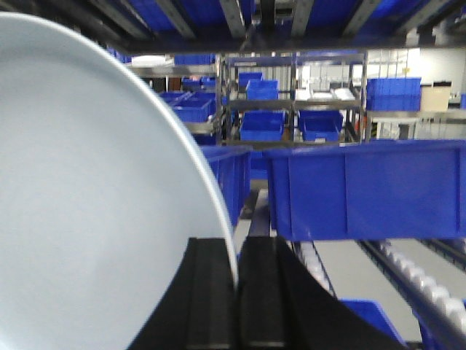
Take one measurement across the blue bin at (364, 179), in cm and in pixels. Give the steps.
Physical size ~ 17.0 cm
Endpoints: (364, 144), (366, 238)
Apparent size = sqrt((366 - 364)**2 + (238 - 144)**2) = 94 px
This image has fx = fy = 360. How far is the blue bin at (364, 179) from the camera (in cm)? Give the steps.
Depth = focal length * physical size / apparent size = 360 * 17.0 / 94 = 65.1 cm
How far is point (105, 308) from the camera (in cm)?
14.9
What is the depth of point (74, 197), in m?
0.15
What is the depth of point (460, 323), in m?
0.36
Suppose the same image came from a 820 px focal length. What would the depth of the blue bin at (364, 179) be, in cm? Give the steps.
Depth = focal length * physical size / apparent size = 820 * 17.0 / 94 = 148.3 cm
